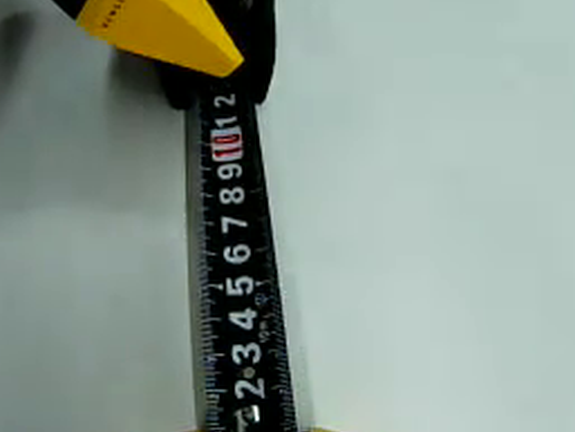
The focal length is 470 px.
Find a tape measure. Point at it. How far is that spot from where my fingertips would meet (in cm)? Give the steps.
Where the fingertips would meet: at (271, 412), depth: about 12.5 cm
Tape measure: at (247, 399), depth: about 11.1 cm
Forward = object depth - fingertip depth = 11.1 - 12.5 = -1.4 cm
Right of the fingertips: about -0.7 cm
Down from the fingertips: about -1.1 cm
Straight-line distance = sqrt(forward^2 + right^2 + down^2) = sqrt((-1.4)^2 + (-0.7)^2 + (-1.1)^2) = 1.9 cm
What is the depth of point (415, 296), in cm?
14.6
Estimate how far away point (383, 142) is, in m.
0.173
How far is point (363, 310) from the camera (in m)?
0.145
